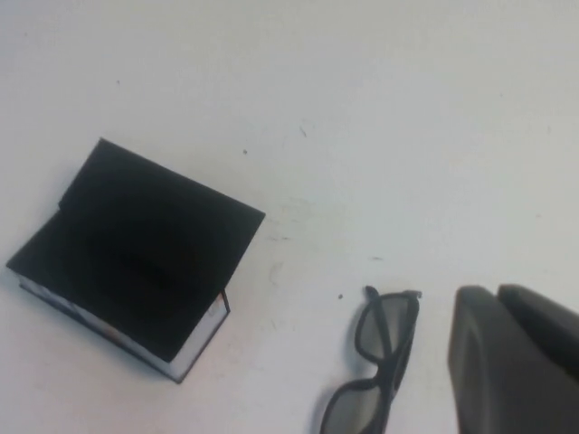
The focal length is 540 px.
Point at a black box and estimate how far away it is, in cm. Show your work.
Position in the image: (137, 255)
Edge pixels: (92, 329), (185, 178)
Size in the image = sqrt((185 - 92)^2 + (329 - 178)^2) = 177 px
Physical size: about 13.7 cm
Distance from the camera = focal length * physical size / size in the image = 540 * 13.7 / 177 = 41.8 cm
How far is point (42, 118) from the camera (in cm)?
56.2
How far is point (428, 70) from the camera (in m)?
0.579
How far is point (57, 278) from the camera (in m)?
0.425
